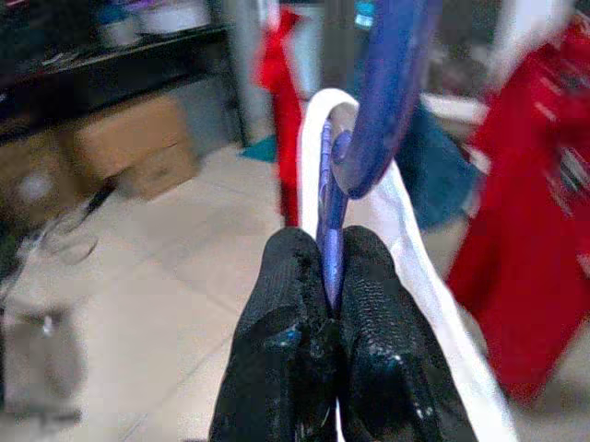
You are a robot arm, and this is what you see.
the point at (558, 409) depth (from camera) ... 0.836 m
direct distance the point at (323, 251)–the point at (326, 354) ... 0.023 m
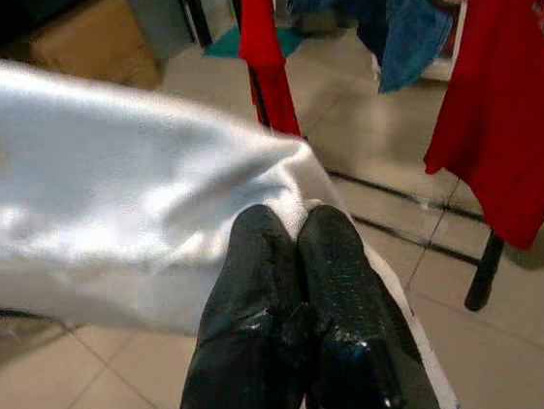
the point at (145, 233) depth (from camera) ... 0.108 m
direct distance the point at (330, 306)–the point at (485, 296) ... 0.970 m
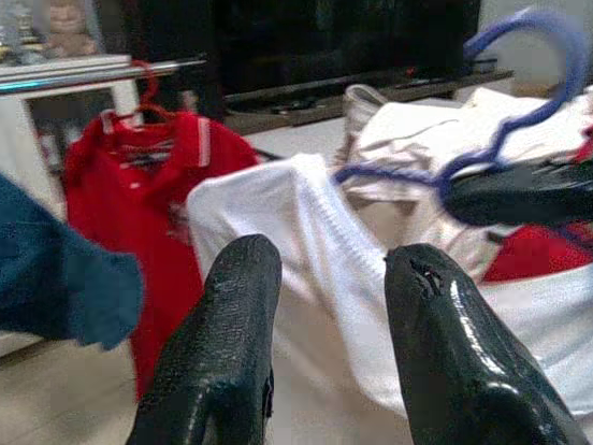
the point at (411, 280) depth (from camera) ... 0.081 m
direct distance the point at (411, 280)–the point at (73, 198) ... 0.819 m
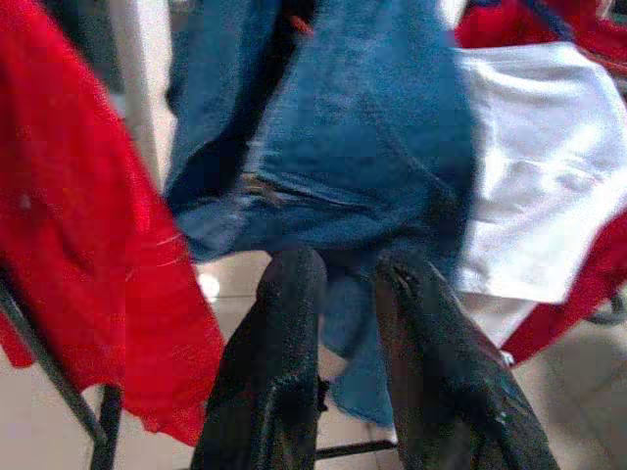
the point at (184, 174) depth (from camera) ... 0.301 m
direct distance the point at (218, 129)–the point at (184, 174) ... 0.048 m
